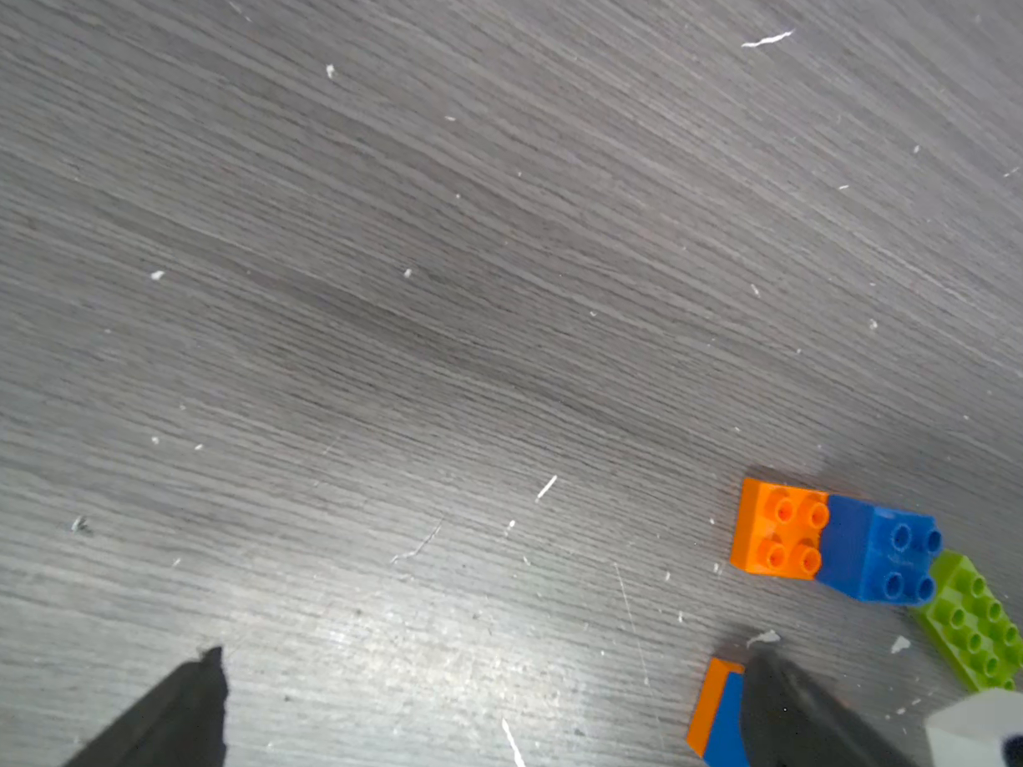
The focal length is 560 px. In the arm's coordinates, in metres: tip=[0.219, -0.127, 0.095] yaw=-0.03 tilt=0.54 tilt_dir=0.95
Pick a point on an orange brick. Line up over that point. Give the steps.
Orange brick: at (780, 513)
Spot straight below the gripper: (386, 550)
Gap right in the picture ≈ 0.144 m
Gap up in the picture ≈ 0.001 m
Picture right, in the arm's axes = (cos(yaw), sin(yaw)) = (cos(-0.03), sin(-0.03)) = (1.000, -0.030)
Picture up, in the arm's axes = (-sin(yaw), cos(yaw)) = (0.030, 1.000)
Move = gap right × picture right + gap up × picture up = 0.144 × (1.000, -0.030) + 0.001 × (0.030, 1.000) = (0.144, -0.003) m
Goal = tip + move = (0.219, -0.127) + (0.144, -0.003) = (0.363, -0.130) m
Length of the move = √(0.144² + (-0.003)²) = 0.144 m
Lined up before the move (within 0.02 m)? 0.144 ≥ 0.02, so no
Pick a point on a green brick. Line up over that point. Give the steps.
Green brick: at (964, 621)
Spot straight below the gripper: (386, 550)
Gap right in the picture ≈ 0.240 m
Gap up in the picture ≈ -0.049 m
Picture right, in the arm's axes = (cos(yaw), sin(yaw)) = (cos(-0.03), sin(-0.03)) = (1.000, -0.030)
Picture up, in the arm's axes = (-sin(yaw), cos(yaw)) = (0.030, 1.000)
Move = gap right × picture right + gap up × picture up = 0.240 × (1.000, -0.030) + (-0.049) × (0.030, 1.000) = (0.239, -0.056) m
Goal = tip + move = (0.219, -0.127) + (0.239, -0.056) = (0.458, -0.183) m
Length of the move = √(0.239² + (-0.056)²) = 0.245 m
Lined up before the move (within 0.02 m)? 0.245 ≥ 0.02, so no
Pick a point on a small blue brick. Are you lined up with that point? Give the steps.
Small blue brick: at (880, 545)
Spot straight below the gripper: (386, 550)
Gap right in the picture ≈ 0.167 m
Gap up in the picture ≈ -0.007 m
Picture right, in the arm's axes = (cos(yaw), sin(yaw)) = (cos(-0.03), sin(-0.03)) = (1.000, -0.030)
Picture up, in the arm's axes = (-sin(yaw), cos(yaw)) = (0.030, 1.000)
Move = gap right × picture right + gap up × picture up = 0.167 × (1.000, -0.030) + (-0.007) × (0.030, 1.000) = (0.167, -0.012) m
Goal = tip + move = (0.219, -0.127) + (0.167, -0.012) = (0.386, -0.139) m
Length of the move = √(0.167² + (-0.012)²) = 0.167 m
Lined up (within 0.02 m)? 0.167 ≥ 0.02, so no
